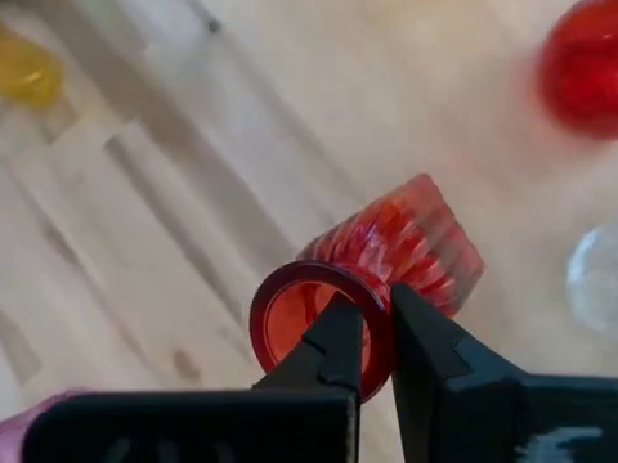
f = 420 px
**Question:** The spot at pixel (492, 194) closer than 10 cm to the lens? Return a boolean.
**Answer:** false

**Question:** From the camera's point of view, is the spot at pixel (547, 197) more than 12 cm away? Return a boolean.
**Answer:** true

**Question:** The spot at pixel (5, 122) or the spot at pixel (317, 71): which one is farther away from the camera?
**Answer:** Ranking the spot at pixel (5, 122) and the spot at pixel (317, 71) by depth, the farther comes out as the spot at pixel (5, 122).

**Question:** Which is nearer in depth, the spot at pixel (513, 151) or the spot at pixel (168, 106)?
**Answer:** Of the spot at pixel (513, 151) and the spot at pixel (168, 106), the one in front from the camera's view is the spot at pixel (513, 151).

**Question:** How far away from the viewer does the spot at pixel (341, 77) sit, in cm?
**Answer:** The camera's distance to the spot at pixel (341, 77) comes out to 23.6 cm.

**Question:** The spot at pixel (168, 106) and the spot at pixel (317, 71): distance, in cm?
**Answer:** The actual distance between the spot at pixel (168, 106) and the spot at pixel (317, 71) is close to 23.0 cm.

